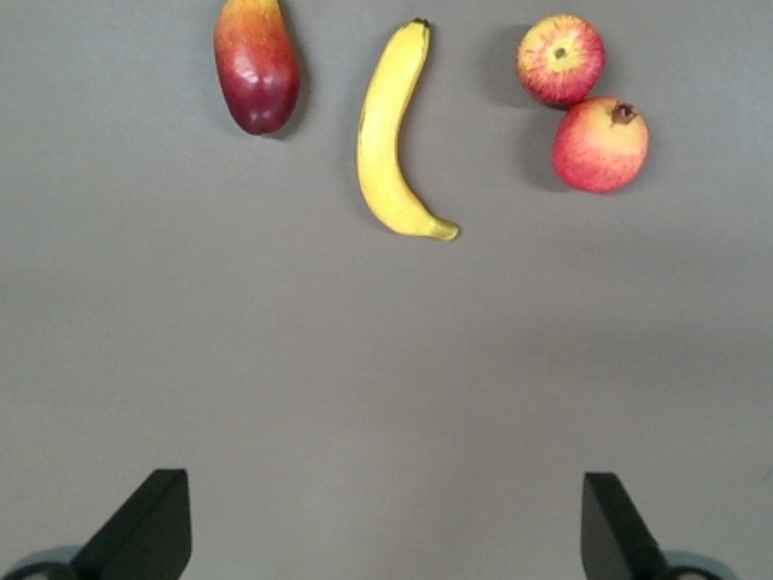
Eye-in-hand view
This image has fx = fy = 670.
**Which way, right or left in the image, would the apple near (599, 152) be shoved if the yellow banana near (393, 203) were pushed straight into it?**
right

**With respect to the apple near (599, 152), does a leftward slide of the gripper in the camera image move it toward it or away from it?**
away from it

